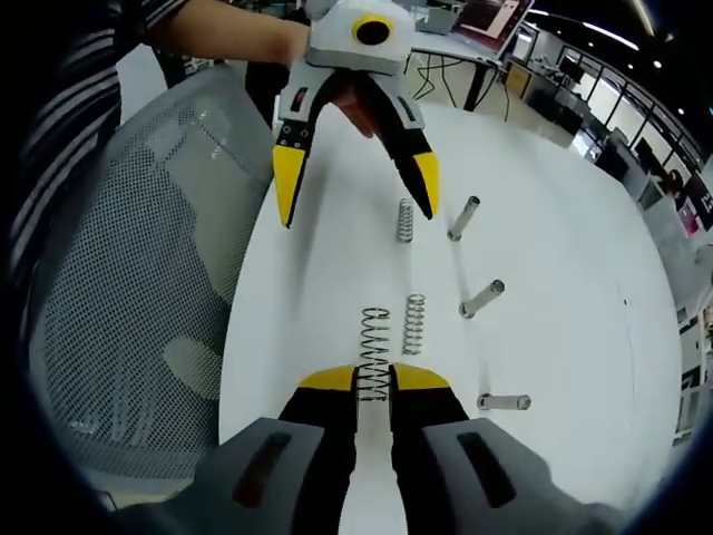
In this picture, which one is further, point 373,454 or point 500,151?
point 500,151

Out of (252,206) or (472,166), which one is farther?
(472,166)

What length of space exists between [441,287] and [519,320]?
94 mm

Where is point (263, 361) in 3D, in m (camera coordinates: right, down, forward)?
(-0.083, 0.080, 0.169)

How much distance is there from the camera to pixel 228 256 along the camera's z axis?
0.744 feet

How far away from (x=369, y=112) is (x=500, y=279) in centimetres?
20.7

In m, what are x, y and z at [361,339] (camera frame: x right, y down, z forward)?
(-0.003, 0.061, 0.185)

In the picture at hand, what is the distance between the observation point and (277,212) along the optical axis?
0.806ft

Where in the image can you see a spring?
(375, 354)

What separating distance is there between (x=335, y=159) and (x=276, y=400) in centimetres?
28.7

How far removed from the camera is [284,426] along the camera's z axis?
5.3 centimetres

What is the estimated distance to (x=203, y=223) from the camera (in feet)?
0.66

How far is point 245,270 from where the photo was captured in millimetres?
209

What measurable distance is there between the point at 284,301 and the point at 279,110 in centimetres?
15.2

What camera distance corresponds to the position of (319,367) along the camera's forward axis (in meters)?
0.17

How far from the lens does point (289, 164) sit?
125 millimetres

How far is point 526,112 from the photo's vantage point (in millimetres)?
2909

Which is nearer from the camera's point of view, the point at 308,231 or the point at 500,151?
the point at 308,231
